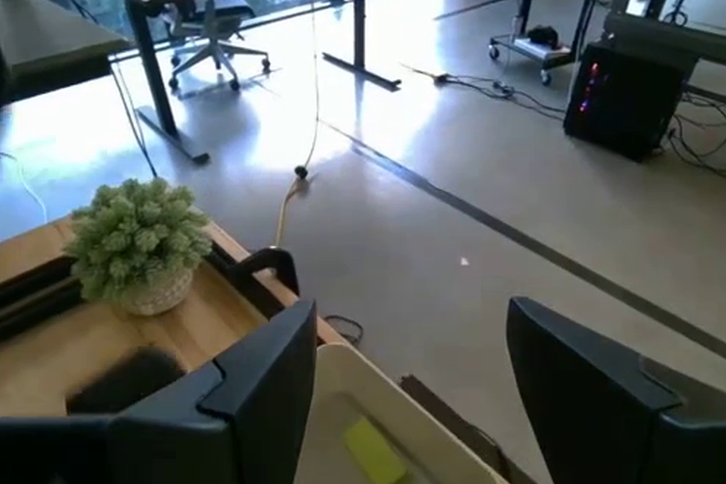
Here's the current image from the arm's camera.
**To pass between the yellow-green block at x=382, y=464 and the fuzzy green plant without going around either, which side of the yellow-green block at x=382, y=464 should the fingers skim past, left or right?
1. right 2. left**
2

**Reading the scene left to right like a line of text, which comes first, the yellow-green block at x=382, y=464 or the fuzzy green plant?
1. the yellow-green block 2. the fuzzy green plant**
2

